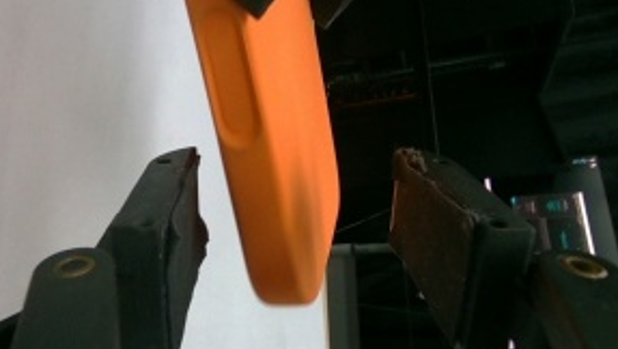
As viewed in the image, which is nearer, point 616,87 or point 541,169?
point 541,169

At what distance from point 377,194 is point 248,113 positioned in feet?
6.08

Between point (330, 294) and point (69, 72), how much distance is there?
1.69m

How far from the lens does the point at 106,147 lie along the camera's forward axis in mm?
202

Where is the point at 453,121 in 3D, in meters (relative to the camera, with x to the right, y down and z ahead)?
(0.576, -0.216, 1.956)

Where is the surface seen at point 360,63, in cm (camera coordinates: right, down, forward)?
(21.7, -47.9, 203.2)

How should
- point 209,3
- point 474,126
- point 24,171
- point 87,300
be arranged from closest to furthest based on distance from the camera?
point 87,300
point 209,3
point 24,171
point 474,126

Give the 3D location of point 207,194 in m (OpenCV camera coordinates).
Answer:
(-0.063, 0.013, 0.285)

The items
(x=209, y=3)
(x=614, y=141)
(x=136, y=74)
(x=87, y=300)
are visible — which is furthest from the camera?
(x=614, y=141)

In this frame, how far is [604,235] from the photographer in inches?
64.22

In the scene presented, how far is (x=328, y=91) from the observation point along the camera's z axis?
210.6 centimetres

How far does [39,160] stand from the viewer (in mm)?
166

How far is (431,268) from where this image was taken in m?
0.09

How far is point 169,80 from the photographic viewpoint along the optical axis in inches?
10.13

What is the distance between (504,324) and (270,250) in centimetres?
4.2

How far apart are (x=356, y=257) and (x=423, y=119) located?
72.2 cm

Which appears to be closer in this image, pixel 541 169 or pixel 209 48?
pixel 209 48

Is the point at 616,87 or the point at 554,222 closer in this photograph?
the point at 554,222

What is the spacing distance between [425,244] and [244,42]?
1.97 inches

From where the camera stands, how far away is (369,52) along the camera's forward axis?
5.840 feet

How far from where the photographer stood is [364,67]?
205.5 centimetres

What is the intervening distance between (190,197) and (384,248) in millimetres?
1674

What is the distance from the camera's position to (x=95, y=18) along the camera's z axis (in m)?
0.20
